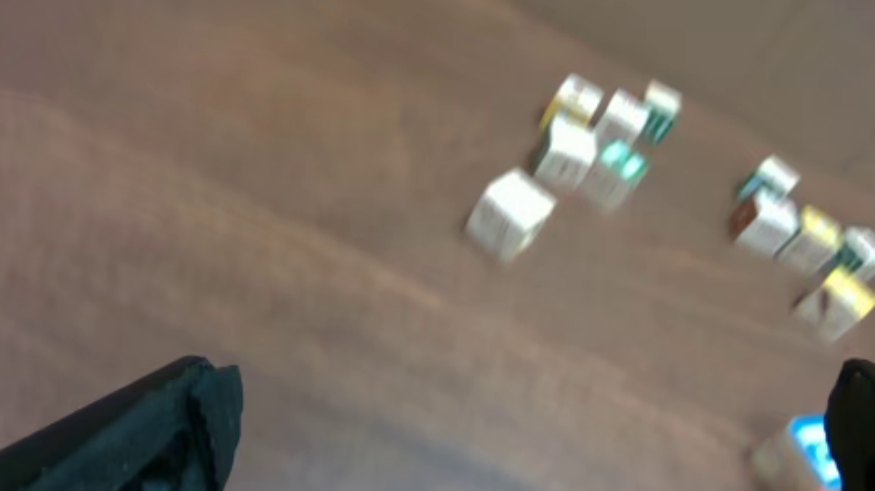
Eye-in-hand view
the cream cube @ (x=762, y=219) left or right of hand ... Right
the cream-white cube @ (x=516, y=207) separation from fingertips ... 209 mm
remaining stroke from the fingertips to the cream cube @ (x=762, y=219) ... 291 mm
